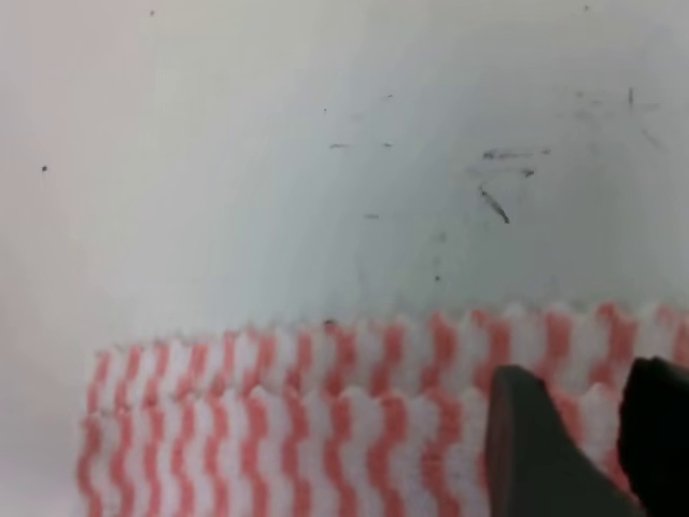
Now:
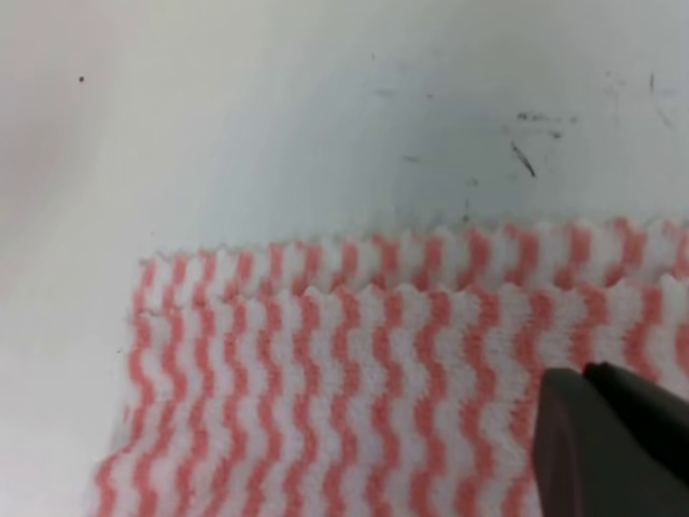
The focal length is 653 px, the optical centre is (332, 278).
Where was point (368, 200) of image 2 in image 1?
[321, 290]
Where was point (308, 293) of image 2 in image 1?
[255, 395]
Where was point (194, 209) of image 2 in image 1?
[149, 299]
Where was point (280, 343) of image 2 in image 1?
[227, 453]
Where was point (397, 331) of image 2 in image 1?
[347, 446]
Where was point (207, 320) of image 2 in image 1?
[156, 423]
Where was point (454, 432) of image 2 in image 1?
out of view
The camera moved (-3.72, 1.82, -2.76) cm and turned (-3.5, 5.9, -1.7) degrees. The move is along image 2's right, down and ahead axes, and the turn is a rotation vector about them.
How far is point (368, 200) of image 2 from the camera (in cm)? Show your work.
Match in image 1: (321, 290)
Lens distortion: small
With the camera's turn undone = (321, 290) rotated by (3.5, -5.9, 1.7) degrees = (254, 249)
Shift in x = 254 − 368 = -114 px
Pixels from centre = 254 − 332 = -78 px
Depth = (focal length × move right − pixels from centre × move ahead) ÷ shift = (653 × (-3.72) − (-78) × (-2.76)) ÷ (-114) = (-2429.16 − 215.28) ÷ (-114) = -2644.44 ÷ (-114) = 23.2 cm
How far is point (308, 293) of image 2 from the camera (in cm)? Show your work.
Match in image 1: (255, 395)
Lens distortion: small
With the camera's turn undone = (255, 395) rotated by (3.5, -5.9, 1.7) degrees = (184, 353)
Shift in x = 184 − 308 = -124 px
Pixels from centre = 184 − 332 = -148 px
Depth = (focal length × move right − pixels from centre × move ahead) ÷ shift = (653 × (-3.72) − (-148) × (-2.76)) ÷ (-124) = (-2429.16 − 408.48) ÷ (-124) = -2837.64 ÷ (-124) = 22.9 cm
